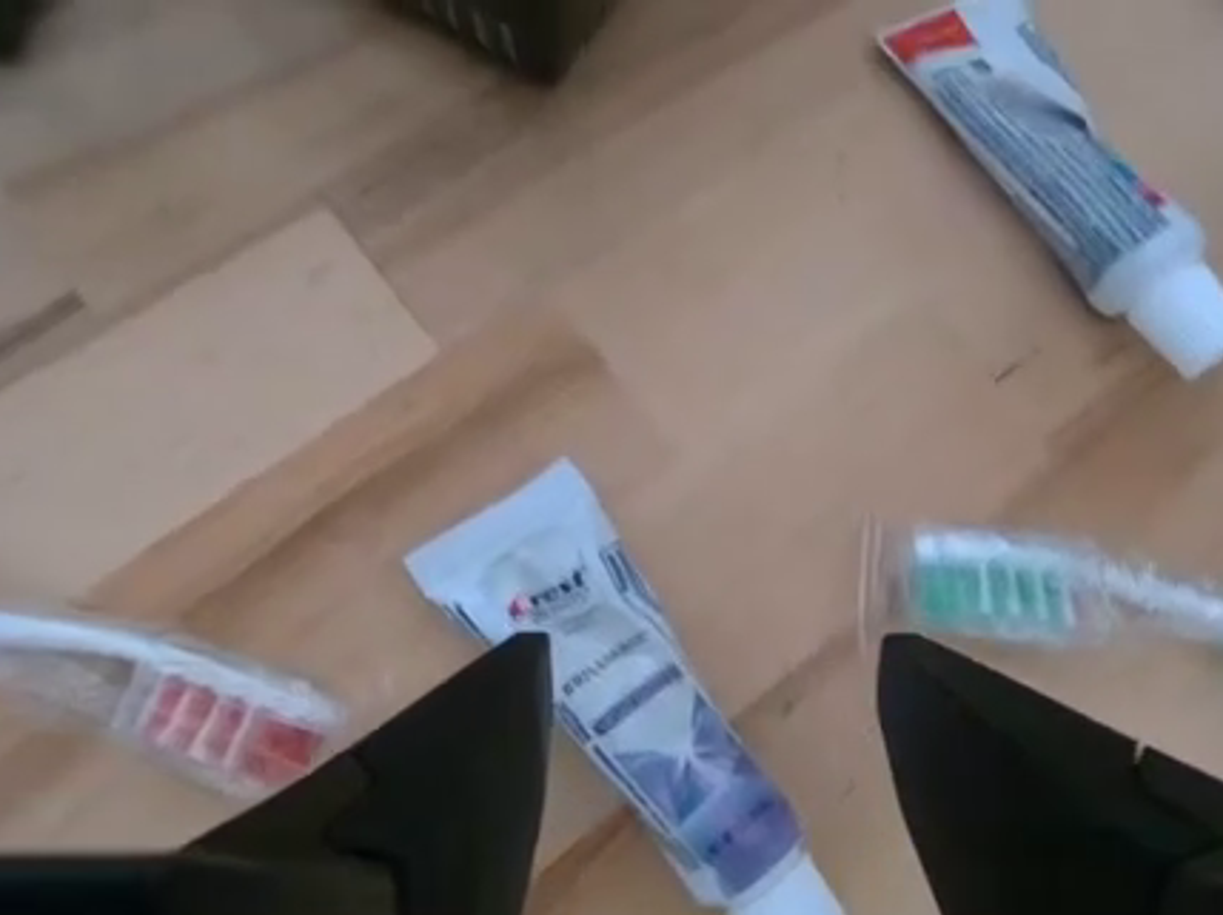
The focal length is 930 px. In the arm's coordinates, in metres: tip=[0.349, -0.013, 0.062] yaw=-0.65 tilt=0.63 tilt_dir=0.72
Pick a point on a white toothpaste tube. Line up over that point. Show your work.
White toothpaste tube: pixel (637, 722)
Going straight down, the gripper lands at: (655, 713)
Error right in the picture ≈ -0.003 m
Error up in the picture ≈ -0.002 m
Picture right, in the arm's axes = (cos(yaw), sin(yaw)) = (cos(-0.65), sin(-0.65)) = (0.796, -0.605)
Picture up, in the arm's axes = (-sin(yaw), cos(yaw)) = (0.605, 0.796)
Move = error right * picture right + error up * picture up = -0.003 * (0.796, -0.605) + (-0.002) * (0.605, 0.796) = (-0.004, 0.000) m
Target = tip + move = (0.349, -0.013) + (-0.004, 0.000) = (0.345, -0.013) m
Distance to move = sqrt((-0.004)^2 + 0.000^2) = 0.004 m
Lined up before moving (within 0.02 m)? 0.004 < 0.02, so yes
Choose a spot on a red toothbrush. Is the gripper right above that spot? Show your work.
Red toothbrush: pixel (32, 642)
Going straight down, the gripper lands at: (655, 713)
Error right in the picture ≈ -0.106 m
Error up in the picture ≈ 0.011 m
Picture right, in the arm's axes = (cos(yaw), sin(yaw)) = (cos(-0.65), sin(-0.65)) = (0.796, -0.605)
Picture up, in the arm's axes = (-sin(yaw), cos(yaw)) = (0.605, 0.796)
Move = error right * picture right + error up * picture up = -0.106 * (0.796, -0.605) + 0.011 * (0.605, 0.796) = (-0.078, 0.073) m
Target = tip + move = (0.349, -0.013) + (-0.078, 0.073) = (0.271, 0.060) m
Distance to move = sqrt((-0.078)^2 + 0.073^2) = 0.107 m
Lined up (within 0.02 m)? 0.107 >= 0.02, so no
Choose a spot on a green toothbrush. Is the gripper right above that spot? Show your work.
Green toothbrush: pixel (1201, 617)
Going straight down, the gripper lands at: (655, 713)
Error right in the picture ≈ 0.110 m
Error up in the picture ≈ 0.019 m
Picture right, in the arm's axes = (cos(yaw), sin(yaw)) = (cos(-0.65), sin(-0.65)) = (0.796, -0.605)
Picture up, in the arm's axes = (-sin(yaw), cos(yaw)) = (0.605, 0.796)
Move = error right * picture right + error up * picture up = 0.110 * (0.796, -0.605) + 0.019 * (0.605, 0.796) = (0.099, -0.051) m
Target = tip + move = (0.349, -0.013) + (0.099, -0.051) = (0.448, -0.064) m
Distance to move = sqrt(0.099^2 + (-0.051)^2) = 0.111 m
Lined up (within 0.02 m)? 0.111 >= 0.02, so no
